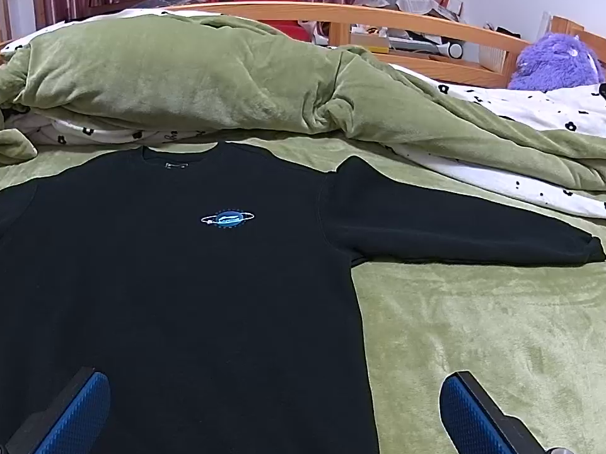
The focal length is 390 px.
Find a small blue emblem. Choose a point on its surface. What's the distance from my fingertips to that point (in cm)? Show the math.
Where the fingertips would meet: pixel (279, 370), depth ≈ 12.9 cm
Small blue emblem: pixel (228, 219), depth ≈ 54.0 cm
Ahead = object depth - fingertip depth = 54.0 - 12.9 = 41.1 cm
Right of the fingertips ≈ -6.7 cm
Down from the fingertips ≈ -9.8 cm
Total distance = √(ahead² + right² + down²) = √(41.1² + (-6.7)² + (-9.8)²) = 42.8 cm
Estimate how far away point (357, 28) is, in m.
1.616
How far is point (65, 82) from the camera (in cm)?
63.3
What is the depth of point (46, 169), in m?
0.688
